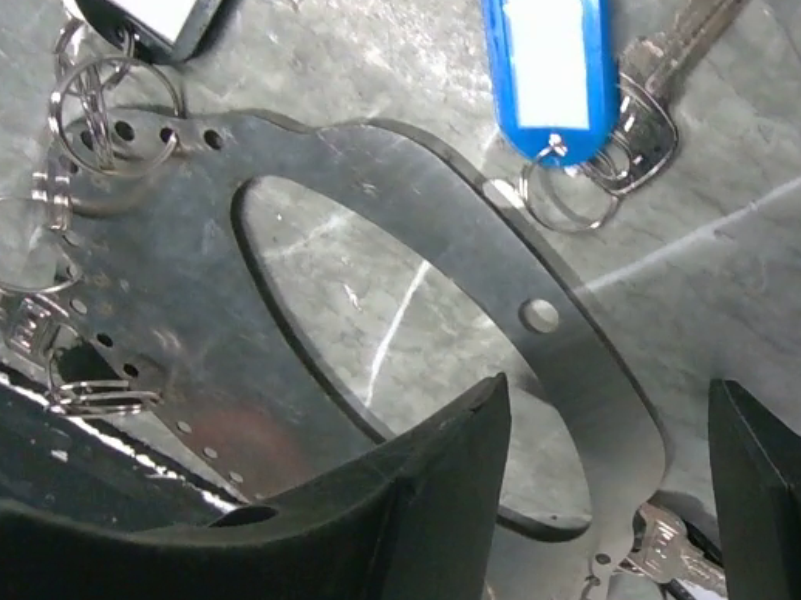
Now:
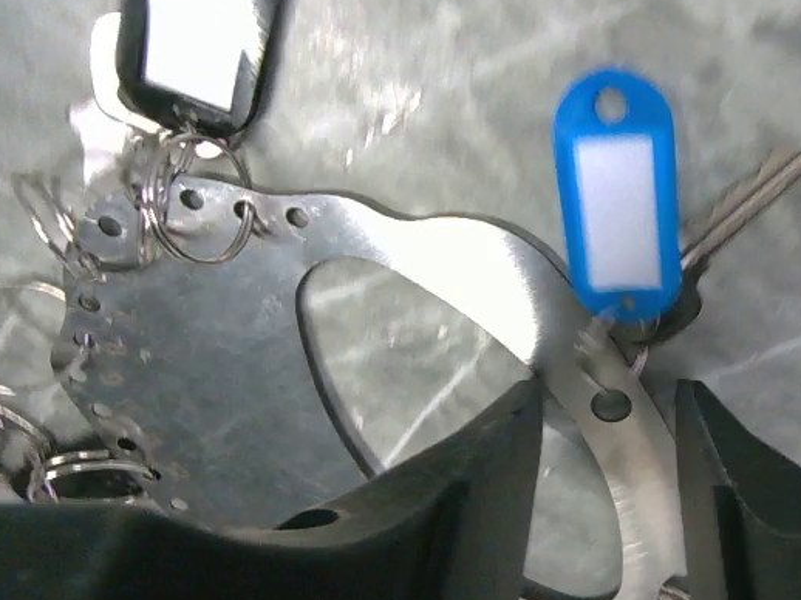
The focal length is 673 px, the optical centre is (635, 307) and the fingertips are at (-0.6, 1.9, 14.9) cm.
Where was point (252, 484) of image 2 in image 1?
[238, 407]
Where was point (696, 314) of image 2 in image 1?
[674, 154]
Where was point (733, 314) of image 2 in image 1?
[719, 151]
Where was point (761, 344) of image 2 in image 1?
[757, 186]
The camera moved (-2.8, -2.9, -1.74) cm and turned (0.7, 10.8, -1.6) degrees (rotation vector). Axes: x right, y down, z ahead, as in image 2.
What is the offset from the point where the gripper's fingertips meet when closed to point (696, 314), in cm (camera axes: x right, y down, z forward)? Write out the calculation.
Match in image 1: (674, 154)
Lens distortion: small
Without the rotation = (674, 154) rotated by (-0.7, -10.8, 1.6) degrees = (551, 161)
Parallax in y = 161 - 314 = -153 px
Pixels from centre = 161 - 307 = -146 px
Depth = (focal length * move down - pixels from centre * move ahead) / parallax = (673 * (-2.9) - (-146) * (-1.74)) / (-153) = (-1951.7 - 254.04) / (-153) = -2205.74 / (-153) = 14.4 cm
Right of the camera = (x - centre x) * depth / focal length = (696 - 635) * 14.4 / 673 = 1.3 cm
Down from the camera = (y - centre y) * depth / focal length = (314 - 307) * 14.4 / 673 = 0.1 cm
Offset = (right, down, depth) - fingertips = (1.3, 0.1, 14.4) - (-0.6, 1.9, 14.9) = (1.9, -1.8, -0.5) cm
If I closed now, would that point be between the fingertips? maybe
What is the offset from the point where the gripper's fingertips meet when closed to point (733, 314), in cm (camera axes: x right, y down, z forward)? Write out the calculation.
Match in image 1: (719, 151)
Lens distortion: small
Without the rotation = (719, 151) rotated by (-0.7, -10.8, 1.6) degrees = (596, 161)
Parallax in y = 161 - 314 = -153 px
Pixels from centre = 161 - 307 = -146 px
Depth = (focal length * move down - pixels from centre * move ahead) / parallax = (673 * (-2.9) - (-146) * (-1.74)) / (-153) = (-1951.7 - 254.04) / (-153) = -2205.74 / (-153) = 14.4 cm
Right of the camera = (x - centre x) * depth / focal length = (733 - 635) * 14.4 / 673 = 2.1 cm
Down from the camera = (y - centre y) * depth / focal length = (314 - 307) * 14.4 / 673 = 0.1 cm
Offset = (right, down, depth) - fingertips = (2.1, 0.1, 14.4) - (-0.6, 1.9, 14.9) = (2.7, -1.8, -0.5) cm
If I closed now, would that point be between the fingertips? maybe
